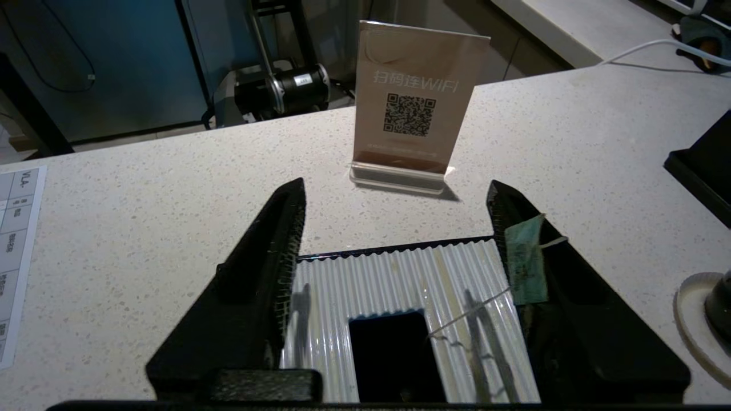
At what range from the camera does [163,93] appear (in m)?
1.579

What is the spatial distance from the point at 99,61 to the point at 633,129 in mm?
1710

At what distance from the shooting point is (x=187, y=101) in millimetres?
1642

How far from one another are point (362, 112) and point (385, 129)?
29mm

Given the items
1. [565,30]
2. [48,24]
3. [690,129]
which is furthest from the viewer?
[48,24]

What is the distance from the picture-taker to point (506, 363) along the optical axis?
14.1 cm

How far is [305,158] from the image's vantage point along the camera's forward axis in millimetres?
411

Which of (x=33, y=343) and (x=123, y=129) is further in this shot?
(x=123, y=129)

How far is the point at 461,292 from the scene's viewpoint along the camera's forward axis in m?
0.156

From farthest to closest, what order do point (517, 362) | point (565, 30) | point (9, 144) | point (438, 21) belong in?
point (9, 144) → point (438, 21) → point (565, 30) → point (517, 362)

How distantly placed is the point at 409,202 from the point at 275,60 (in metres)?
1.530

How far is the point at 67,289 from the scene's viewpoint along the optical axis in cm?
29.8

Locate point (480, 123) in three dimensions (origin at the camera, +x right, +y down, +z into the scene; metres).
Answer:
(0.143, -0.111, 0.470)

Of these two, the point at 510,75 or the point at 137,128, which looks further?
the point at 137,128

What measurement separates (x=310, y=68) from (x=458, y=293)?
1152mm

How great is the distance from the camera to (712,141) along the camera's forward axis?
15.36 inches

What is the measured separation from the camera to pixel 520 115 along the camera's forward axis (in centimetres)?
48.5

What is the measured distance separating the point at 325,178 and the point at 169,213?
155 millimetres

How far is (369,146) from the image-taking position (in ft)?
1.259

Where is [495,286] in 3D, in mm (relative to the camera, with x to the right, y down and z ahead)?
(55, 32, 159)

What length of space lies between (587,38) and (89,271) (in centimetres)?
77.9

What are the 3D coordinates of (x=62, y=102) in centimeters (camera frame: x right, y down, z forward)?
(-121.6, -43.4, 146.9)

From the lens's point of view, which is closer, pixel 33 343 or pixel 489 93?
pixel 33 343
